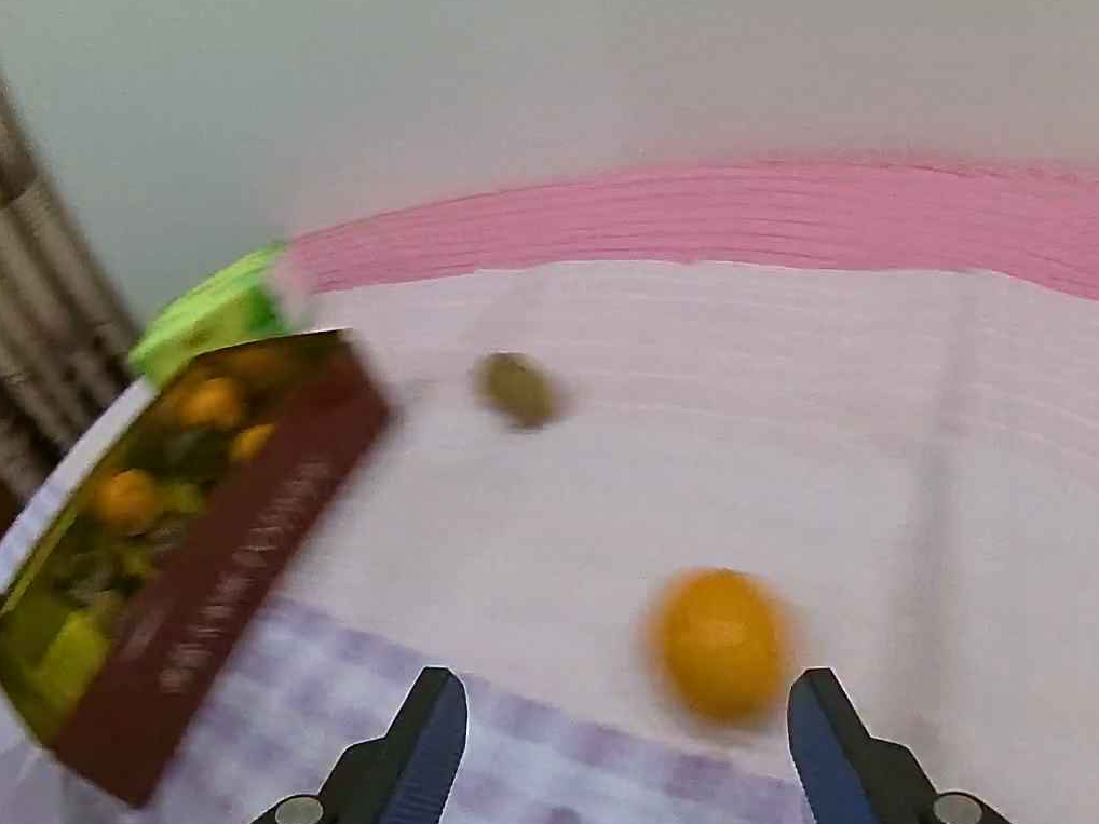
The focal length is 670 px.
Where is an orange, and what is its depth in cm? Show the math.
Pixel: (716, 632)
Edge pixels: (718, 569), (718, 720)
Apparent size = 720 - 569 = 151 px
Actual size ≈ 3.7 cm
Depth = focal length · actual size / apparent size = 670 · 3.7 / 151 = 16.4 cm
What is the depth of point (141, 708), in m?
0.192
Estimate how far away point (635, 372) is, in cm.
28.2
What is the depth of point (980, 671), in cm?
15.4
